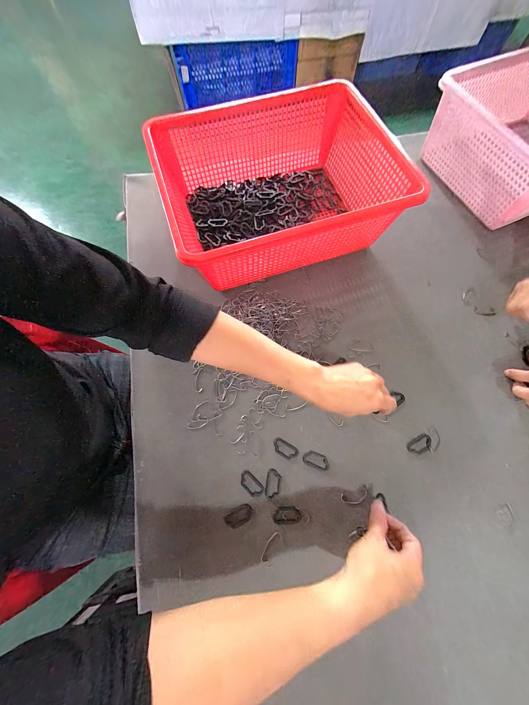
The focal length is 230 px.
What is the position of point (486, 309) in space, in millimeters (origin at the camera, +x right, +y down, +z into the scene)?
(402, -79, 416)

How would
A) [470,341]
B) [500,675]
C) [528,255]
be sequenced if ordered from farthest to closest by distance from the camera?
1. [528,255]
2. [470,341]
3. [500,675]

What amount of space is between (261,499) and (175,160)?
1.927 ft

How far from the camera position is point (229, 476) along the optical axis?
33.1cm

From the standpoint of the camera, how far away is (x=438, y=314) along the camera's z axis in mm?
413

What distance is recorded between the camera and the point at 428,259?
440 mm

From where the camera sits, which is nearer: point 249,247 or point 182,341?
point 182,341

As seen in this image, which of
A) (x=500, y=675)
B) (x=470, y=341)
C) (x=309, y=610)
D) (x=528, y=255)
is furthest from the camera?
(x=528, y=255)

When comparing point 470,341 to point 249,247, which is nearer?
point 249,247

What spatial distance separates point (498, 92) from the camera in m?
0.522

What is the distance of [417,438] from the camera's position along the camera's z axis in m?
0.347

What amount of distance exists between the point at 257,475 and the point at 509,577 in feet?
1.124

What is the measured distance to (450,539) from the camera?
1.009 ft

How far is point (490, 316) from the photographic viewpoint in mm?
412

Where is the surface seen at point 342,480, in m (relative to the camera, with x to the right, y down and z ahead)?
(0.111, 0.183, 0.327)

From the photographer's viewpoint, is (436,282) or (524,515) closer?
(524,515)

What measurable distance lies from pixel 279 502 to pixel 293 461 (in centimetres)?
5.5

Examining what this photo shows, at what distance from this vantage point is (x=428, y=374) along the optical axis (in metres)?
0.372

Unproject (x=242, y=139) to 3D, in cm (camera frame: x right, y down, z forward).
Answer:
(-4.1, -40.4, 43.5)

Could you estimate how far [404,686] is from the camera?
0.268 meters

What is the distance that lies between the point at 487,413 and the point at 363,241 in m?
0.342

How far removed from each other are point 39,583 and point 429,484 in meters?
0.613

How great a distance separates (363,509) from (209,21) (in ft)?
7.027
